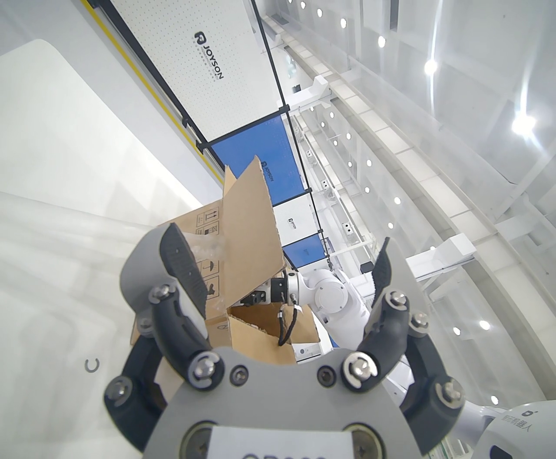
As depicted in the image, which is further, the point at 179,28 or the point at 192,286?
the point at 179,28

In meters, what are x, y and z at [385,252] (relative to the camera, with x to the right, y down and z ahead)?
(0.052, 0.012, 0.104)

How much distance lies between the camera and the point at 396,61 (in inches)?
184.67

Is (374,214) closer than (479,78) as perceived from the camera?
No

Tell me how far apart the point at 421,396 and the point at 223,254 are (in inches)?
10.92

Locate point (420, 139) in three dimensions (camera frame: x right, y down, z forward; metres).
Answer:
(3.371, -2.208, 4.949)

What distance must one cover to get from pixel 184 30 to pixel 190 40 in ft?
0.263

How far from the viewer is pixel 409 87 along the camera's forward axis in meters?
4.700

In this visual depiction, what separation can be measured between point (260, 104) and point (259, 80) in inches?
9.27

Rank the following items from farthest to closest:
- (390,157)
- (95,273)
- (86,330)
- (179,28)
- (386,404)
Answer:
(390,157)
(179,28)
(95,273)
(86,330)
(386,404)

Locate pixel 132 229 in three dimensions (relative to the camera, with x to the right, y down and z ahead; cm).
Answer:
(-27.7, -0.1, 37.2)

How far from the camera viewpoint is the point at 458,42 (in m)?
3.308

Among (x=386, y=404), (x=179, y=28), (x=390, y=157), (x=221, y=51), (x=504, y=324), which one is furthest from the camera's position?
(x=390, y=157)

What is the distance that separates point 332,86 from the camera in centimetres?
644.8

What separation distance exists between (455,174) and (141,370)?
6016mm

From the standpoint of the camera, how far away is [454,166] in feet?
14.539

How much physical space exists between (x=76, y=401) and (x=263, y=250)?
10.58 inches

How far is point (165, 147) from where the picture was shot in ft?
5.750

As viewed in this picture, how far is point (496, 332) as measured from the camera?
3964mm

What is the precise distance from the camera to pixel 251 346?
0.294 meters

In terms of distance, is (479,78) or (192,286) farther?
(479,78)

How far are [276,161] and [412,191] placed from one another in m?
4.125

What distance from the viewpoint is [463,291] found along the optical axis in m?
4.573
